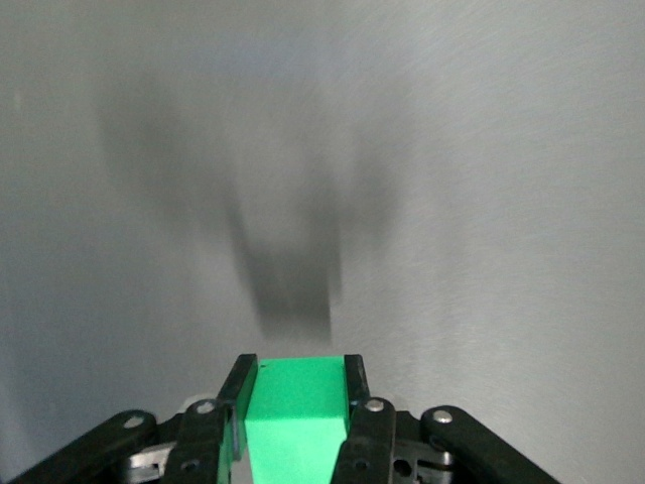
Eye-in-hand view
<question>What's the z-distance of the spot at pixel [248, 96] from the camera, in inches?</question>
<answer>About 6.7 inches.</answer>
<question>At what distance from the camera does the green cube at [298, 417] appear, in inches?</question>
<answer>About 4.8 inches.</answer>
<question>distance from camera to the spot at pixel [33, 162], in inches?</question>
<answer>About 7.5 inches.</answer>
